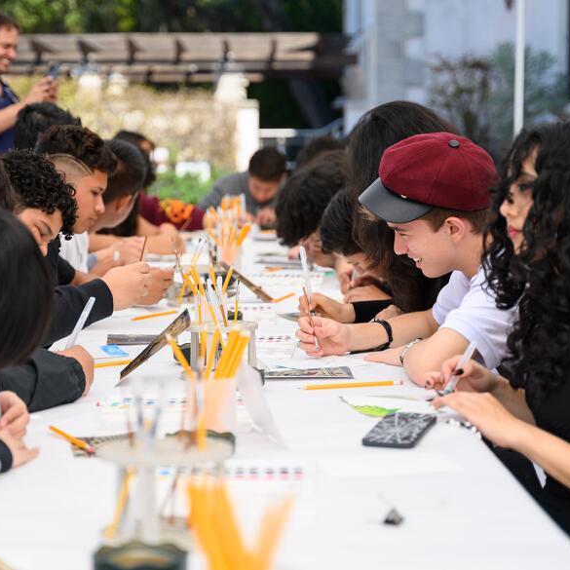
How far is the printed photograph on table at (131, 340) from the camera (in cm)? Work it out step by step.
Edges: (106, 339), (153, 339)
True size across the line of sight ≈ 12.6 cm
Apparent size = 153 - 106 = 47 px
Focal length ≈ 1080 px
Depth = focal length × true size / apparent size = 1080 × 12.6 / 47 = 289.5 cm
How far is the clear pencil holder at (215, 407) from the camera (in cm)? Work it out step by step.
Edges: (212, 378), (212, 430)
True size across the line of sight ≈ 8.2 cm
Apparent size = 430 - 378 = 52 px
Depth = focal length × true size / apparent size = 1080 × 8.2 / 52 = 170.3 cm
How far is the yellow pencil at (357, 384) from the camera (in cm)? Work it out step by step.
Edges: (303, 387), (400, 383)
True size across the line of sight ≈ 20.3 cm
Apparent size = √((400 - 303)² + (387 - 383)²) = 97 px
Depth = focal length × true size / apparent size = 1080 × 20.3 / 97 = 226.0 cm
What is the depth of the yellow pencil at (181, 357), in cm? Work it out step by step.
Edges: (166, 335), (194, 380)
True size across the line of sight ≈ 9.7 cm
Apparent size = √((194 - 166)² + (380 - 335)²) = 53 px
Depth = focal length × true size / apparent size = 1080 × 9.7 / 53 = 197.7 cm
